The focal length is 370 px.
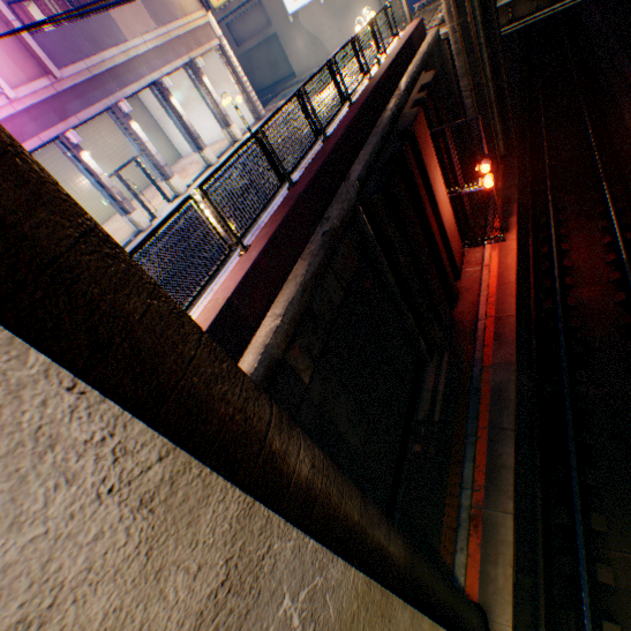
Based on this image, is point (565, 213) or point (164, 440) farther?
point (565, 213)

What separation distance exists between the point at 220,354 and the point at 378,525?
8.84 feet

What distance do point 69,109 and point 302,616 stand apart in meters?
17.6

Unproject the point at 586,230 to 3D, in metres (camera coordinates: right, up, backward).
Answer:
(10.84, 3.41, -14.07)

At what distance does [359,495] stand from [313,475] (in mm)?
926

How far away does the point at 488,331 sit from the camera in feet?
37.9

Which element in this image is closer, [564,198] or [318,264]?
[318,264]

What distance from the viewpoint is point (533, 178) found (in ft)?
60.3

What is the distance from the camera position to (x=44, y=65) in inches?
525

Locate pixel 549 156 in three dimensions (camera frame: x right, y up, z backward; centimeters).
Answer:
(1236, 838, -1866)

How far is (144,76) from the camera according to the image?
16.7m

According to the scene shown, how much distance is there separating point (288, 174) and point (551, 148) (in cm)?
1842

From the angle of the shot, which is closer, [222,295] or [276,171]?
[222,295]

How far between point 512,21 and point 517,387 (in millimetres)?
18396

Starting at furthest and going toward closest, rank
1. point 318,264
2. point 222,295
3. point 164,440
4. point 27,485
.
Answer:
point 318,264
point 222,295
point 164,440
point 27,485

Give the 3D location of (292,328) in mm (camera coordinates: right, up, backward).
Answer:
(-371, -213, -6270)

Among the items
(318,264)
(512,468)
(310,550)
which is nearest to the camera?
(310,550)

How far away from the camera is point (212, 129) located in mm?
24729

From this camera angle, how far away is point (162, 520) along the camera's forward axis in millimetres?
1475

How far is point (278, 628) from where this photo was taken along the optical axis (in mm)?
1937

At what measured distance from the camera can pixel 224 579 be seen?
5.54 feet

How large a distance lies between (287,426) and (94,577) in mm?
1613

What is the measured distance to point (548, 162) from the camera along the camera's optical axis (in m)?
18.1
